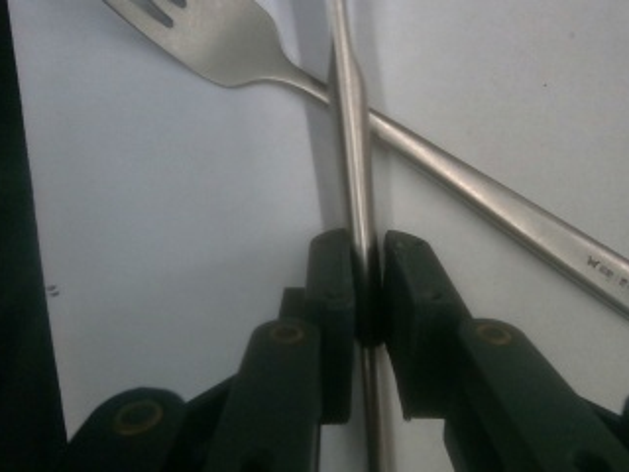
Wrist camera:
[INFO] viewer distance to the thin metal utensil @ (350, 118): 93mm
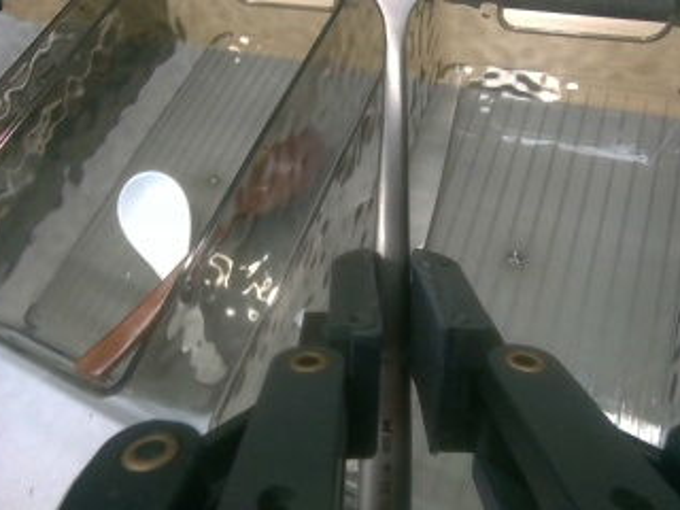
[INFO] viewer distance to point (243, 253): 217mm
